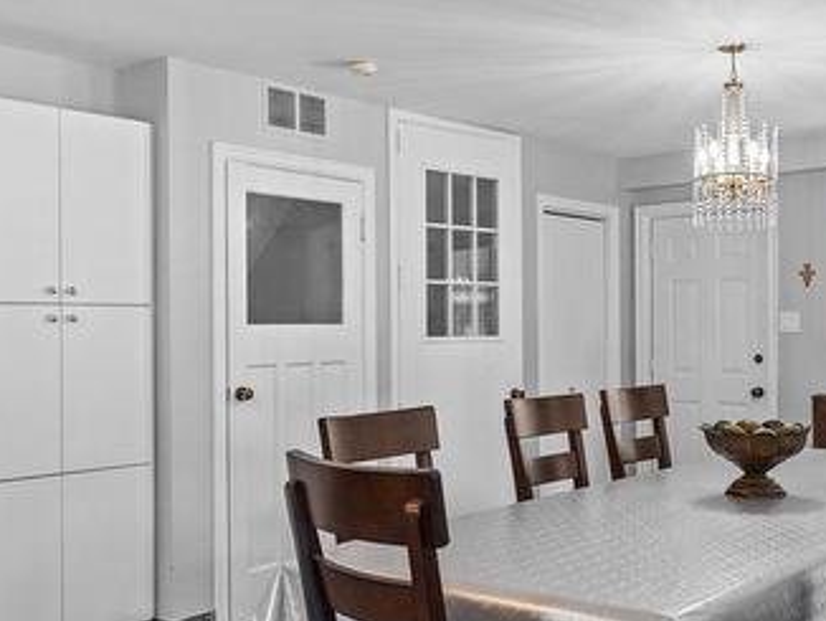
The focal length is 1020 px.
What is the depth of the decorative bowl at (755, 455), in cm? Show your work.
Opposite edges: (700, 430), (810, 430)
Physical size ≈ 30.5 cm
Apparent size = 810 - 700 = 110 px
Depth = focal length × physical size / apparent size = 1020 × 30.5 / 110 = 282.8 cm
